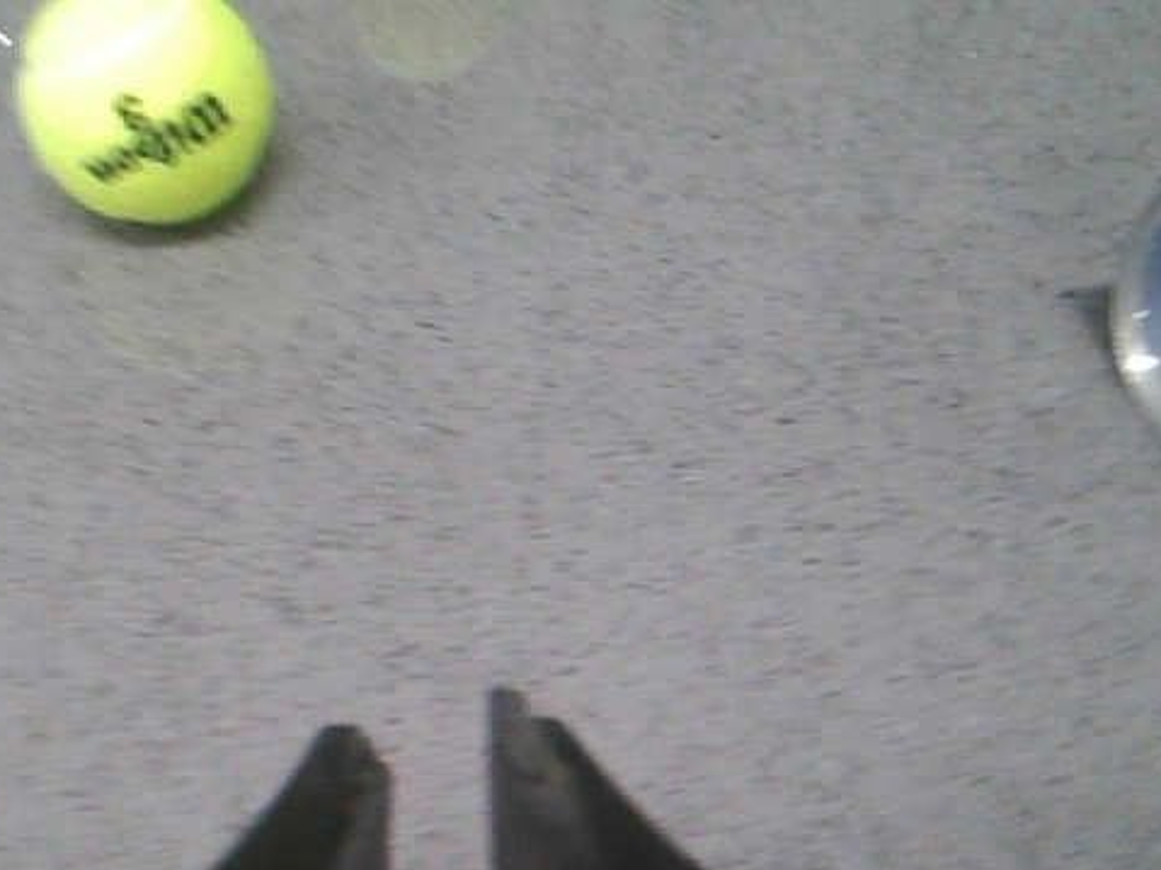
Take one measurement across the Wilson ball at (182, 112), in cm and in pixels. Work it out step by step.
True span: about 6.6 cm
Edge pixels: (18, 112), (272, 112)
Apparent span = 272 - 18 = 254 px
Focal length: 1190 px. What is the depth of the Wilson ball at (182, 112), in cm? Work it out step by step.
Depth = focal length * true span / apparent span = 1190 * 6.6 / 254 = 30.9 cm
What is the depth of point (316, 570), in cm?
27.7
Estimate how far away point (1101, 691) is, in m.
0.257
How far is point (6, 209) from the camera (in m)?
0.352
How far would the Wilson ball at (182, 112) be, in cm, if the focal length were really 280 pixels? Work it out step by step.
Depth = focal length * true span / apparent span = 280 * 6.6 / 254 = 7.3 cm
